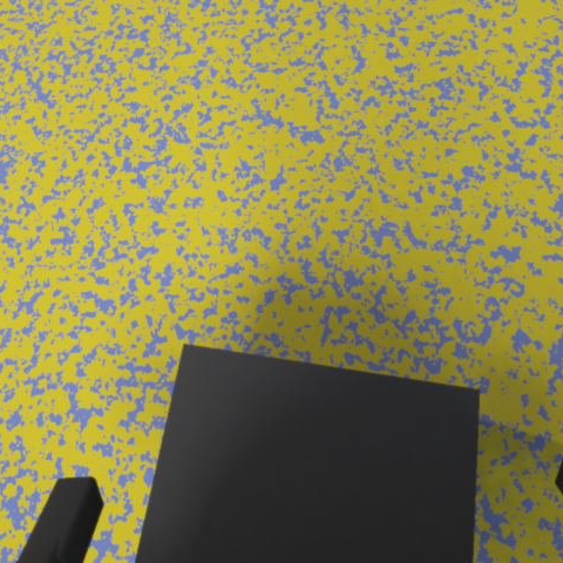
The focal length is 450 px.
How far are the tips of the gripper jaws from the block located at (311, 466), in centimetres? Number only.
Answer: 1.6
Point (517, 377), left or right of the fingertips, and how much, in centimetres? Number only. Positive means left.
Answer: -6.8
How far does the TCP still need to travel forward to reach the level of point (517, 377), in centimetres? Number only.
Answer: 4.5
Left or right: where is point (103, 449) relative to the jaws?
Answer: left
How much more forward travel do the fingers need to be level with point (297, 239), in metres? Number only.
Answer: 0.088
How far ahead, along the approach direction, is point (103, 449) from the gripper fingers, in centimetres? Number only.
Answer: 4.4
